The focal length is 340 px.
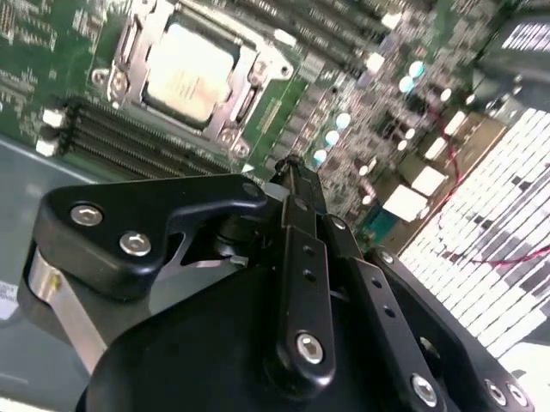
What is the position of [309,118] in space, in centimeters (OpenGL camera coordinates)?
(2.2, 5.3, -21.2)

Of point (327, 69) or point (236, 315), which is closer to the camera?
point (236, 315)

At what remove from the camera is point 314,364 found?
0.062 m

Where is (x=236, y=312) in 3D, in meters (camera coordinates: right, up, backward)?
(-0.008, -0.024, -0.074)

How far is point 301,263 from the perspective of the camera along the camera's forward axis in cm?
8.8

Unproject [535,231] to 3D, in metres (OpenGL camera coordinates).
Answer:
(0.209, -0.022, -0.268)

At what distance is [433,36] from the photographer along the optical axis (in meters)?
0.194

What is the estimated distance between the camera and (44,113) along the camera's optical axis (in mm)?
212

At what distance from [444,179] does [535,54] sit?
0.075 meters

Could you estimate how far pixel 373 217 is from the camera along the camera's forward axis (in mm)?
246

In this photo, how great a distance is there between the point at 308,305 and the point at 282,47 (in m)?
0.164

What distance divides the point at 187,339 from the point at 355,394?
1.38 inches

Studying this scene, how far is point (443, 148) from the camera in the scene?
0.685 ft

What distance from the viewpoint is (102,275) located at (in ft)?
0.226

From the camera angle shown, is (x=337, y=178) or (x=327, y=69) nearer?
(x=327, y=69)

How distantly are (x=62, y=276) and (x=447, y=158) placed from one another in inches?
8.33

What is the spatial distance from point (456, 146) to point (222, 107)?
0.145 meters

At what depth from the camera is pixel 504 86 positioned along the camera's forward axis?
18.9 centimetres

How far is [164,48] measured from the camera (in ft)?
0.618

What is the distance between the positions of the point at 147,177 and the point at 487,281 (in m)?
0.294

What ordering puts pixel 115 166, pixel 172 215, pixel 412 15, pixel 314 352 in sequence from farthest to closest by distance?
pixel 115 166 → pixel 412 15 → pixel 172 215 → pixel 314 352

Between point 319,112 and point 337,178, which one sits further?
point 337,178

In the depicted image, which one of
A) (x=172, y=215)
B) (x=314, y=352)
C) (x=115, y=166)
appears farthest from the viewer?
(x=115, y=166)
